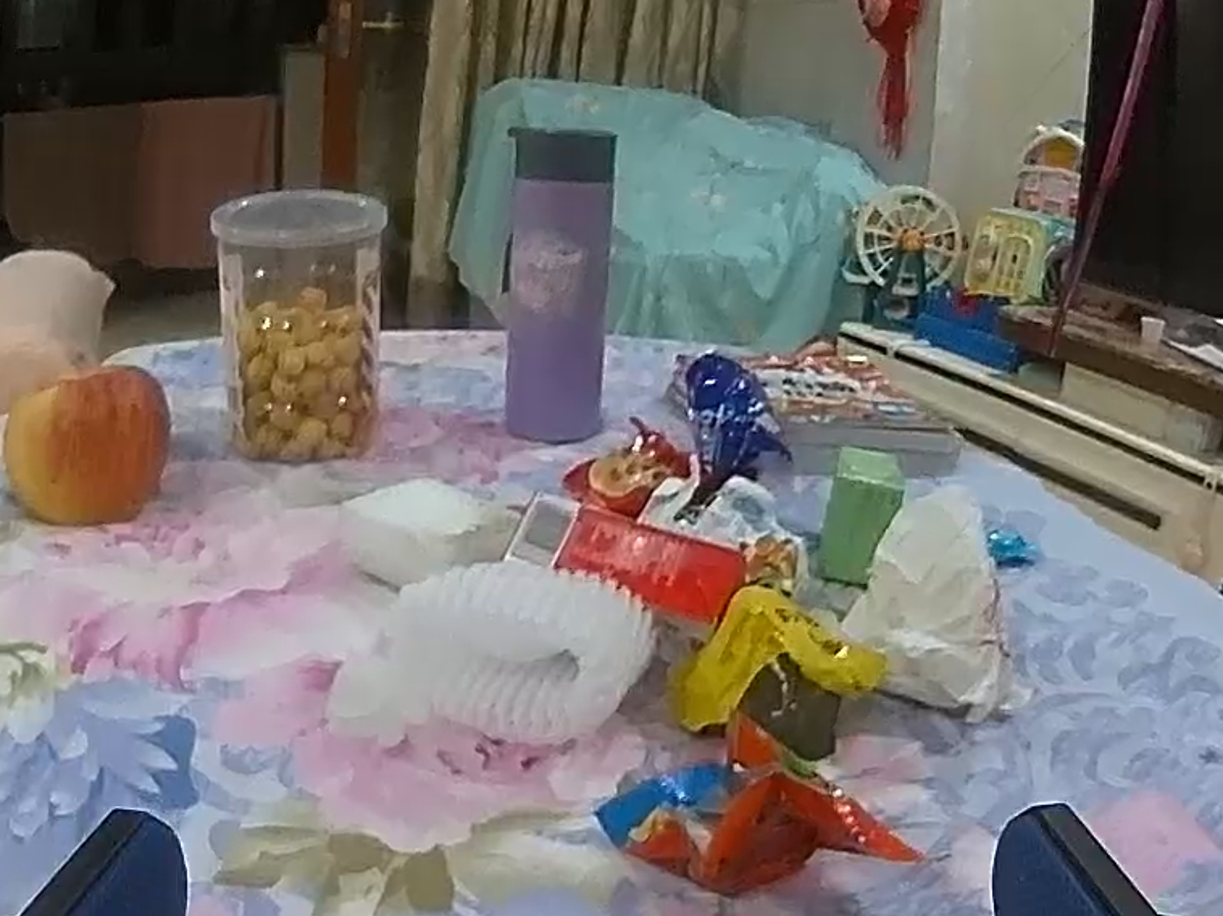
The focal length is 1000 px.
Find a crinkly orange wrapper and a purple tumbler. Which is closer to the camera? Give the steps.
Crinkly orange wrapper: pixel (742, 828), depth ≈ 24.2 cm
Purple tumbler: pixel (557, 287), depth ≈ 58.3 cm
Compare the depths: 24.2 < 58.3
Closer: crinkly orange wrapper
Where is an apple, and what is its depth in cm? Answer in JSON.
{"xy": [89, 444], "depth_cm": 43.8}
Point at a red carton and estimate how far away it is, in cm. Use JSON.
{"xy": [654, 562], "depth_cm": 35.0}
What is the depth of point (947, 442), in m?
0.604
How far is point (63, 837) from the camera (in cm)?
25.5
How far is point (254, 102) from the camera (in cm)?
346.1
